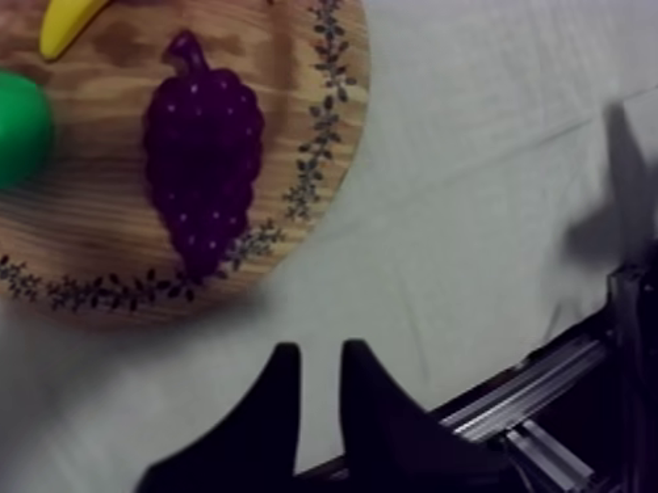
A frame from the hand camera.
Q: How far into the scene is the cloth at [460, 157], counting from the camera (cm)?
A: Roughly 35.6 centimetres from the viewpoint.
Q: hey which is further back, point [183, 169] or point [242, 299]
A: Point [242, 299].
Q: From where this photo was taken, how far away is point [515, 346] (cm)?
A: I'd say 39.6 centimetres.
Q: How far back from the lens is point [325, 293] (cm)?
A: Somewhere near 34.5 centimetres.
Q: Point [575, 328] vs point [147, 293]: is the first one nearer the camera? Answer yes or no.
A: no
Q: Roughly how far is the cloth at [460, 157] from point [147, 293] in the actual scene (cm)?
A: Around 23.4 centimetres, point to point.
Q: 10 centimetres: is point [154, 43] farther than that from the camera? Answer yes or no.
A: yes
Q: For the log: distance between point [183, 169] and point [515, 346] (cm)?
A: I get 29.6 centimetres.
